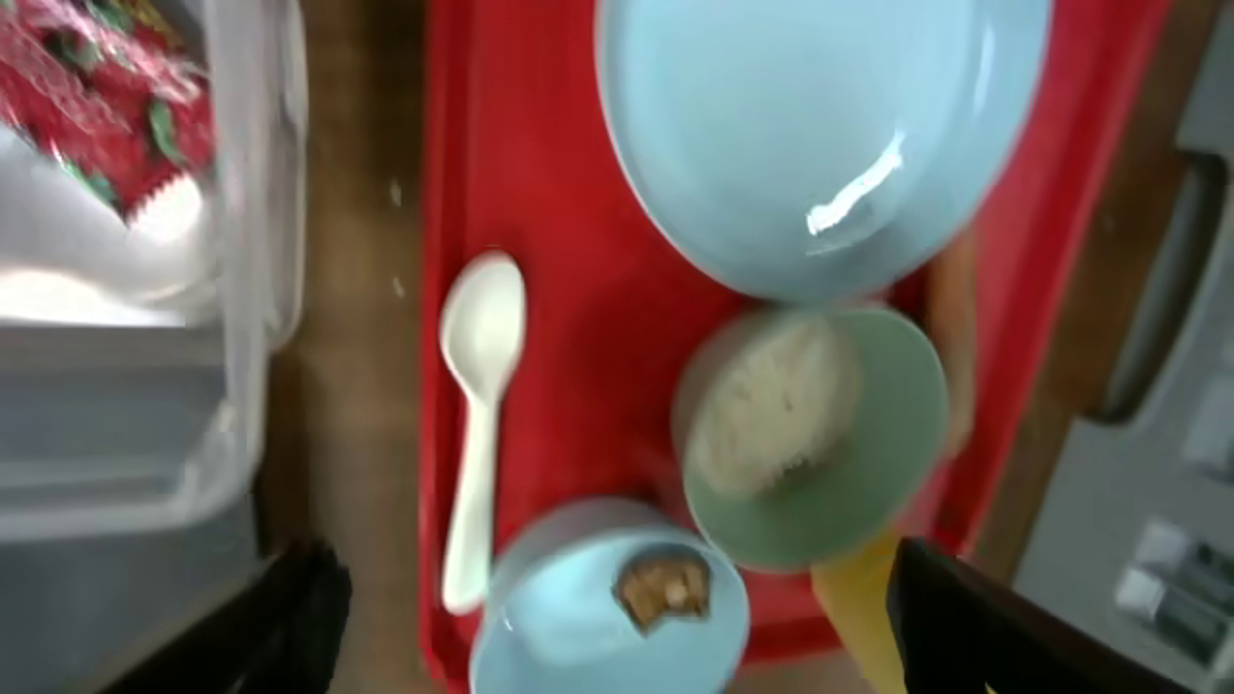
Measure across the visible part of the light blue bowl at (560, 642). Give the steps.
True size ≈ 11.4 cm
Edges: (490, 596), (747, 596)
Size in the image = 747 - 490 = 257 px
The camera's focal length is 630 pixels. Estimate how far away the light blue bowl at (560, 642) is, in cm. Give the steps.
Depth = focal length · true size / size in the image = 630 · 11.4 / 257 = 27.9 cm
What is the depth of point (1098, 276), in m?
0.331
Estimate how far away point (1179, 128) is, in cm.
31.1
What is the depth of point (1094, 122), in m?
0.286
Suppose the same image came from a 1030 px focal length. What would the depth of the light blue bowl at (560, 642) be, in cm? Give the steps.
Depth = focal length · true size / size in the image = 1030 · 11.4 / 257 = 45.7 cm
